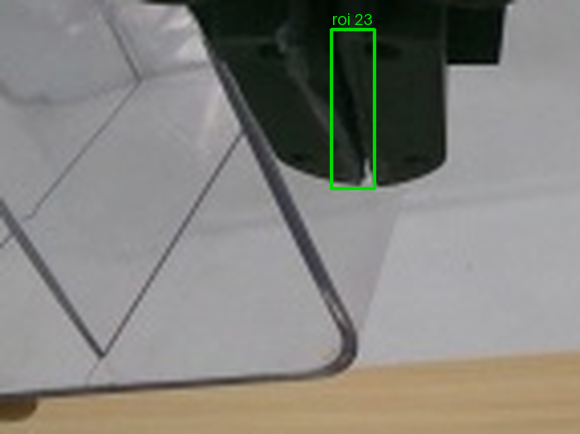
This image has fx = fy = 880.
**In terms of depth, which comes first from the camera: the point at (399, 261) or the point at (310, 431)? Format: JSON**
{"estimate": "point at (399, 261)"}

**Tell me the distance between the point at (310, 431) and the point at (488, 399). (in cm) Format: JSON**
{"estimate_cm": 7}

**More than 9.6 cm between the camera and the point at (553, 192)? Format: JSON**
{"estimate": true}

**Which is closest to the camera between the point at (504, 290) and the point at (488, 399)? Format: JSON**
{"estimate": "point at (504, 290)"}

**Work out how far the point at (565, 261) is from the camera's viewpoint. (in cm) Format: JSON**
{"estimate_cm": 23}

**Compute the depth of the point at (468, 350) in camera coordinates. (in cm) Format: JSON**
{"estimate_cm": 26}

